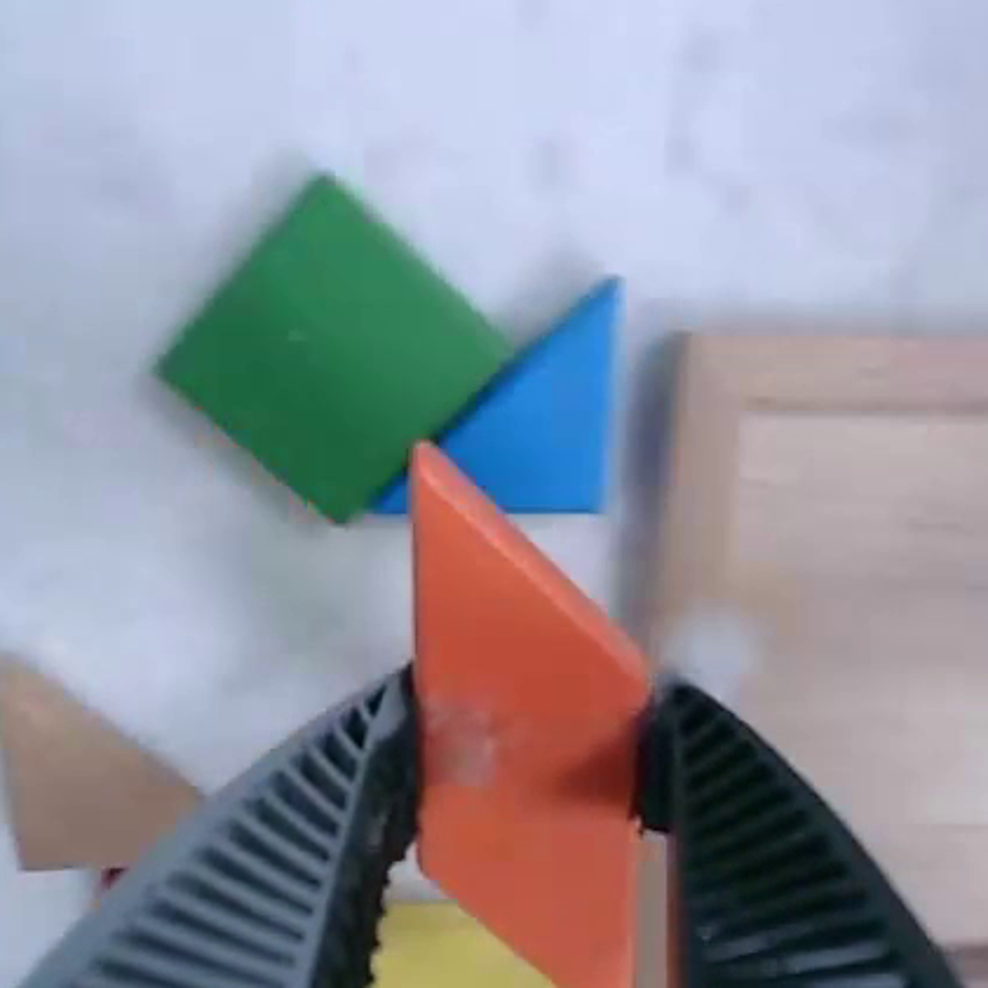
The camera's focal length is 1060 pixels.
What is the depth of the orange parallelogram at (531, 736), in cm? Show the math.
Physical size: about 2.5 cm
Endpoints: (418, 740), (638, 734)
Size in pixels = sqrt((638 - 418)^2 + (740 - 734)^2) = 220 px
Distance from the camera = focal length * physical size / size in pixels = 1060 * 2.5 / 220 = 12.0 cm
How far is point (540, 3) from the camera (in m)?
0.144
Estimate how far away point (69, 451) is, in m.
0.156
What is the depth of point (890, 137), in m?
0.152
